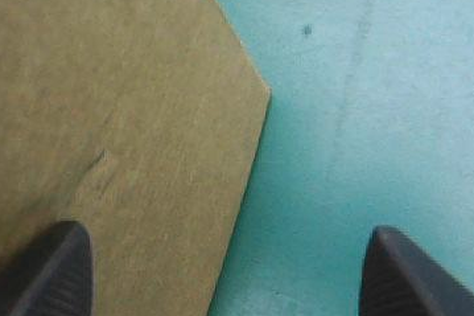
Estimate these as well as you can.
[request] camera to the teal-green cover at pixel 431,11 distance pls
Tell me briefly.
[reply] 249 mm from the camera.
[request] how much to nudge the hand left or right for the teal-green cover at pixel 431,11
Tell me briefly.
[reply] 79 mm to the right or so.
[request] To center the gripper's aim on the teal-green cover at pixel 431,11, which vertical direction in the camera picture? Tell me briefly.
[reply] Up, as the camera sees it.
